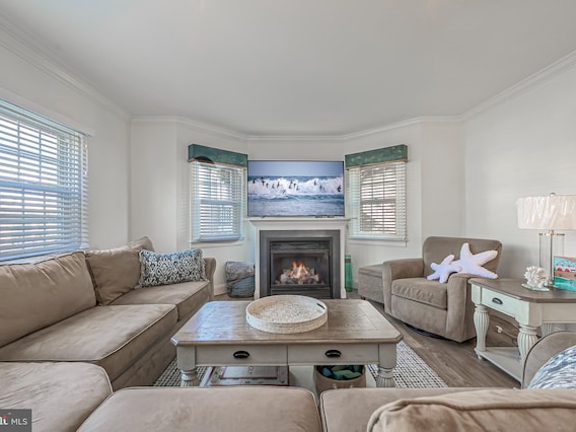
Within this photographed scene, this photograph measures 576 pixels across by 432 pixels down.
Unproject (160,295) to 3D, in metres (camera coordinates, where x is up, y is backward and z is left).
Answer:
(-0.68, -2.17, 1.08)

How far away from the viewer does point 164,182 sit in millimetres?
3384

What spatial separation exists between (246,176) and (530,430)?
3.91m

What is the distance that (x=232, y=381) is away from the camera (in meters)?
1.51

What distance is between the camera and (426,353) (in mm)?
2171

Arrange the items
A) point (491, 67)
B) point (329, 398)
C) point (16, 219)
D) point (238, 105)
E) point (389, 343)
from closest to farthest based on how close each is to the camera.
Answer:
point (329, 398) < point (389, 343) < point (16, 219) < point (491, 67) < point (238, 105)

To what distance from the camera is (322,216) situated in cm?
390

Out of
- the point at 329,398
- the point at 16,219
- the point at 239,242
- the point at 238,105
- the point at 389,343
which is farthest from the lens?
the point at 239,242

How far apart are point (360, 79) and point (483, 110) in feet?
5.75

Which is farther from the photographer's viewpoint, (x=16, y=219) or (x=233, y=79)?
(x=233, y=79)

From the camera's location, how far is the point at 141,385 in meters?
1.57

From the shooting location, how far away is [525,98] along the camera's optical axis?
2.60 metres

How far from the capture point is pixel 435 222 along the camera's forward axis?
3490 millimetres

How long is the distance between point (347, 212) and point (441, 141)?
5.26ft

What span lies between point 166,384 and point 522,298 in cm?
241

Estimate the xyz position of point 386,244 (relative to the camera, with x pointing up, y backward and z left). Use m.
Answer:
(-0.42, -3.75, -1.44)

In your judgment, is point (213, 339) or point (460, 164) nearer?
point (213, 339)

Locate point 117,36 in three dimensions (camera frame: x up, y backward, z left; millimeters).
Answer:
(1321, -1872, 1254)

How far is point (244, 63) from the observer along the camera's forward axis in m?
2.21

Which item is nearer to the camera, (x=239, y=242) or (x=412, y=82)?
(x=412, y=82)

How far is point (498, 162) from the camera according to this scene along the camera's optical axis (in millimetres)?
2931

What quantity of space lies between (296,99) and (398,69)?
1.06 meters

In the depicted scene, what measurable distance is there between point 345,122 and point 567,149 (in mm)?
2222
